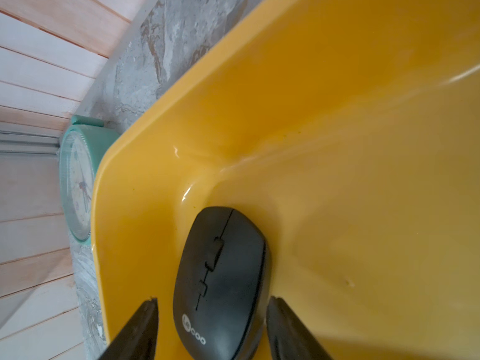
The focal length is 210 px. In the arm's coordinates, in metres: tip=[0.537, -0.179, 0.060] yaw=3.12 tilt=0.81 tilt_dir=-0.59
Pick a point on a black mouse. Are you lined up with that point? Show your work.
Black mouse: at (219, 287)
Spot straight below the gripper: (230, 293)
Offset right in the picture: about -0.007 m
Offset up in the picture: about 0.000 m
Picture right, in the arm's axes = (cos(yaw), sin(yaw)) = (cos(3.12), sin(3.12)) = (-1.000, 0.022)
Picture up, in the arm's axes = (-sin(yaw), cos(yaw)) = (-0.022, -1.000)
Move = offset right * picture right + offset up * picture up = -0.007 * (-1.000, 0.022) + 0.000 * (-0.022, -1.000) = (0.007, 0.000) m
New position = tip + move = (0.537, -0.179) + (0.007, 0.000) = (0.544, -0.179) m
Length of the move = sqrt(0.007^2 + 0.000^2) = 0.007 m
Lined up (within 0.02 m)? 0.007 < 0.02, so yes
